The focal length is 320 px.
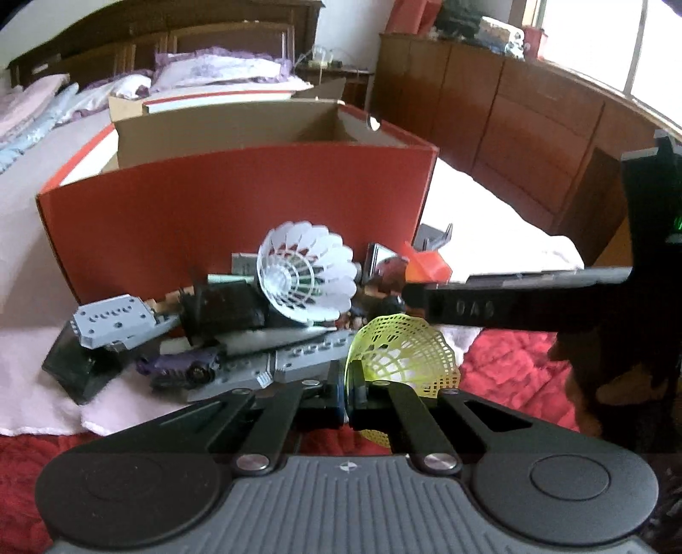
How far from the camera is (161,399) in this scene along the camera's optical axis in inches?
7.32

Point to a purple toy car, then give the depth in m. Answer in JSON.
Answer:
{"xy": [183, 367], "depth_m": 0.180}

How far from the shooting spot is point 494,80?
109.6cm

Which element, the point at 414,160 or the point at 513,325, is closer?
the point at 513,325

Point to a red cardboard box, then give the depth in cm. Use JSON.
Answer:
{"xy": [239, 213], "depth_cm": 22.4}

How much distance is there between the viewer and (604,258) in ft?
3.643

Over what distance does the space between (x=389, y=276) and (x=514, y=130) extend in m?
1.270

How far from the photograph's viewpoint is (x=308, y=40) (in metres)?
1.547

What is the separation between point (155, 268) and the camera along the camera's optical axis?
22.0 cm

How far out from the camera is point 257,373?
0.633ft

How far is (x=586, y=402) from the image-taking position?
13.4 centimetres

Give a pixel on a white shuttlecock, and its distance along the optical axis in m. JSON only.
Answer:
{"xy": [307, 277], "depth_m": 0.222}

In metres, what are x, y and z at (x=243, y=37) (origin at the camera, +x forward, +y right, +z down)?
(1.344, -0.613, -1.490)

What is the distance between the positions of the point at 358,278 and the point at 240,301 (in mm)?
112

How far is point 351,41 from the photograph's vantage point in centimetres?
167.6

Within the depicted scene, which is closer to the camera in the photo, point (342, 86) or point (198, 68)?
point (342, 86)

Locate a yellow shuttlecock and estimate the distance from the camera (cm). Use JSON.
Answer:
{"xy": [405, 354], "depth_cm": 15.9}

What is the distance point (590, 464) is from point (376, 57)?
2.458m

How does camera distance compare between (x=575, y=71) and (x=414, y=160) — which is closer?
(x=414, y=160)

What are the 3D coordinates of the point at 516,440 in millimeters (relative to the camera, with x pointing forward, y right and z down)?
(62, 40, 35)

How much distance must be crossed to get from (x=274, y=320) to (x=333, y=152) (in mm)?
130
